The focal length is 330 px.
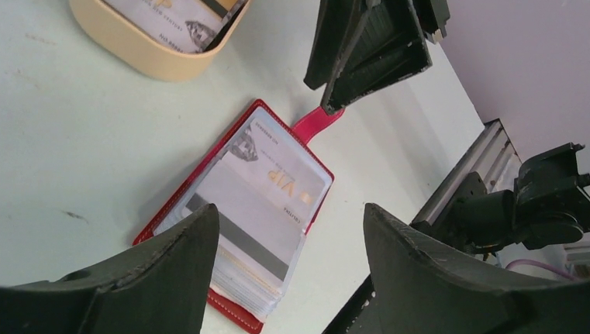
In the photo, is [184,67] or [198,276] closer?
[198,276]

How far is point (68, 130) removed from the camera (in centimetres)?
20.0

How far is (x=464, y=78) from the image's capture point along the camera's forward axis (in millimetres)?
651

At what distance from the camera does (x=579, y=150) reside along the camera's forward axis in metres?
0.330

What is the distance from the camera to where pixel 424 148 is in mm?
447

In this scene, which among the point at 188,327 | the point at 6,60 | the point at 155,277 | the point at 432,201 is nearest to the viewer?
the point at 155,277

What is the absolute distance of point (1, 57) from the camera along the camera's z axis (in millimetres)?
191

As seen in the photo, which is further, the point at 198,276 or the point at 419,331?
the point at 198,276

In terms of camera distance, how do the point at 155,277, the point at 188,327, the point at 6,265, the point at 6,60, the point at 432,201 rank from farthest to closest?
1. the point at 432,201
2. the point at 6,60
3. the point at 6,265
4. the point at 188,327
5. the point at 155,277

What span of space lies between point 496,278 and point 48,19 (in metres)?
0.274

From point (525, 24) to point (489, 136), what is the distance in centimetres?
19.3

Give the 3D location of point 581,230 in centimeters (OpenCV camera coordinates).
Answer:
(27.5, 6.1, 31.6)

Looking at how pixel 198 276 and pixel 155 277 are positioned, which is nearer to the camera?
pixel 155 277

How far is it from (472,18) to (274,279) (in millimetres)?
608

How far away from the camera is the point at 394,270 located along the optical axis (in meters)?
0.104

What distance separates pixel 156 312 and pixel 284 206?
18.6 cm

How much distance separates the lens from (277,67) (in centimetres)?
32.5

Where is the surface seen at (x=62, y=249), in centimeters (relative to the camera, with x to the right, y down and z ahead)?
(-12.8, 4.5, 18.0)

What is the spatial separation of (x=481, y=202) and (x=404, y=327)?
36.2cm

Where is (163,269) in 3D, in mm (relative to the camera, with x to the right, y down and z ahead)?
(-34, 26, 85)

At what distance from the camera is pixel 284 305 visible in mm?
251

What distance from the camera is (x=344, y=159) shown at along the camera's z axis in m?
0.343

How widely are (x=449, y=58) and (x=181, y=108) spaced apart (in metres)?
0.583
